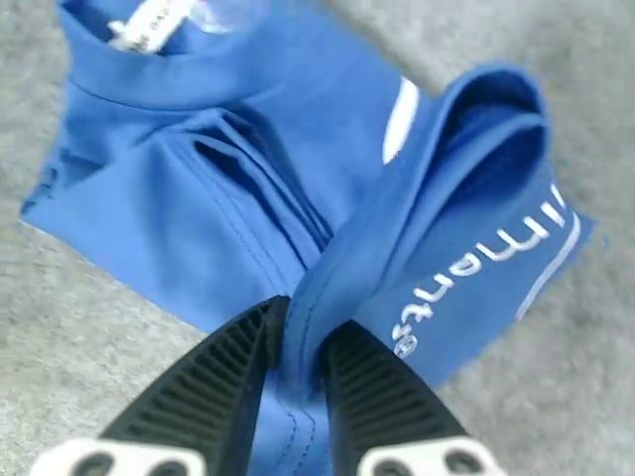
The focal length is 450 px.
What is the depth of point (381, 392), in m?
0.10
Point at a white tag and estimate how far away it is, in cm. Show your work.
Location: (157, 19)
Edges: (108, 26), (179, 26)
Apparent size = 179 − 108 = 71 px
Physical size ≈ 2.3 cm
Depth = focal length × physical size / apparent size = 450 × 2.3 / 71 = 14.6 cm
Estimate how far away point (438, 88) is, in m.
0.17
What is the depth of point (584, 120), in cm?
17.7
